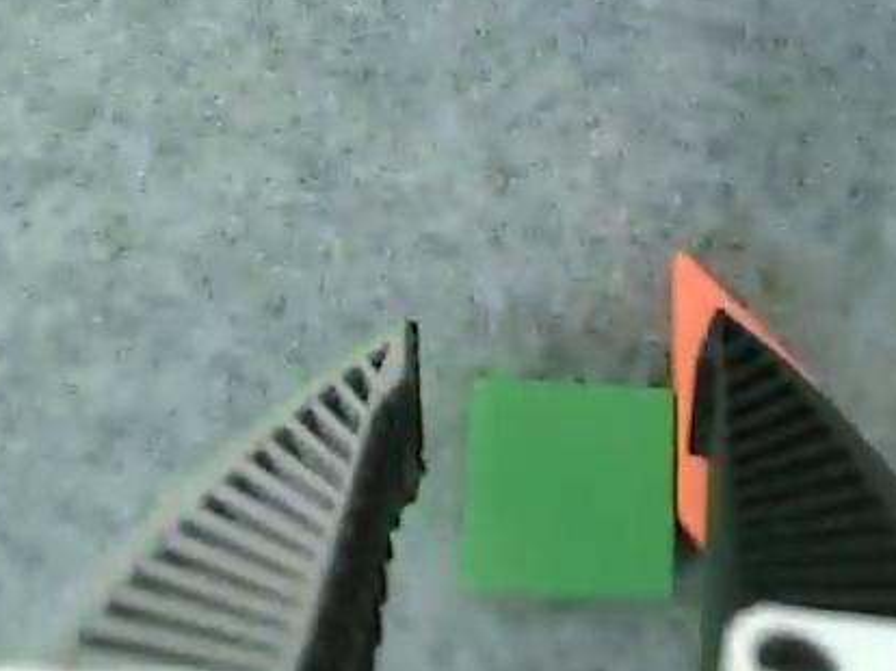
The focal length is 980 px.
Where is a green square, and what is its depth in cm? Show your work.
Location: (572, 462)
Edge pixels: (565, 599), (578, 383)
Size in pixels = √((578 - 565)² + (599 - 383)²) = 216 px
True size ≈ 3.5 cm
Depth = focal length × true size / size in pixels = 980 × 3.5 / 216 = 15.9 cm
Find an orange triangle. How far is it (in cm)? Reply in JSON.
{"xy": [695, 295], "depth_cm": 17.7}
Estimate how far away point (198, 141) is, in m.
0.187
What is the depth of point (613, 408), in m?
0.168
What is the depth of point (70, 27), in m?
0.193
